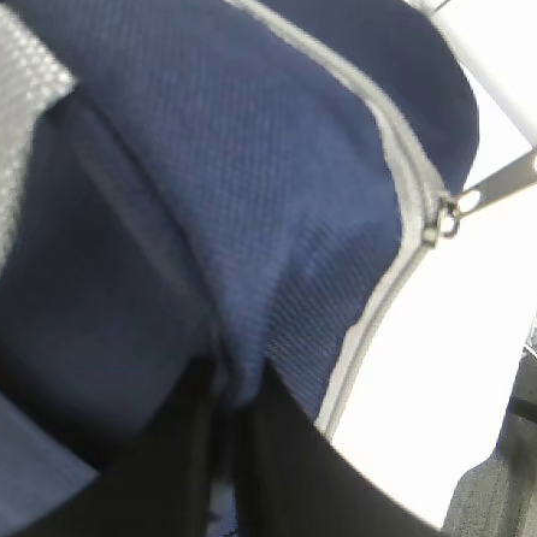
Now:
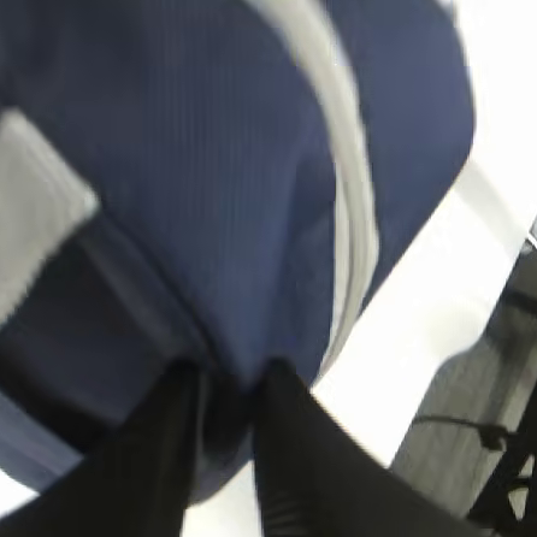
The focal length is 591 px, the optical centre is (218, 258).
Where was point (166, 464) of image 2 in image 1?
on the gripper
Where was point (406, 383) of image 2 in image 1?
[425, 497]
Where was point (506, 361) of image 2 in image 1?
[515, 475]
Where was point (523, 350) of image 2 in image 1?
[531, 462]
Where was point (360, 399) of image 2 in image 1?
hidden
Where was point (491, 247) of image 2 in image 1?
[492, 352]
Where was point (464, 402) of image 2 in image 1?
[478, 521]
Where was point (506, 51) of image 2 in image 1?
[481, 168]
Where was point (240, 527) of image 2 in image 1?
out of view
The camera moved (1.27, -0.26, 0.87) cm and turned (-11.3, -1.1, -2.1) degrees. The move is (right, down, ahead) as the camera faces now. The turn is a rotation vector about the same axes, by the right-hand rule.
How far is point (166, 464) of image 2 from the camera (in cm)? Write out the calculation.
Same point in image 1: it moves with the camera, so can't triangulate
Estimated depth ≈ 8.1 cm
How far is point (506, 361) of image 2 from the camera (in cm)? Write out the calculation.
Same point in image 1: (515, 475)
Lens distortion: small
Without the rotation = (515, 475) rotated by (11.3, 1.1, 2.1) degrees = (508, 362)
Shift in x = 508 - 506 = 2 px, too small to triangulate
Estimated depth ≈ 150.2 cm
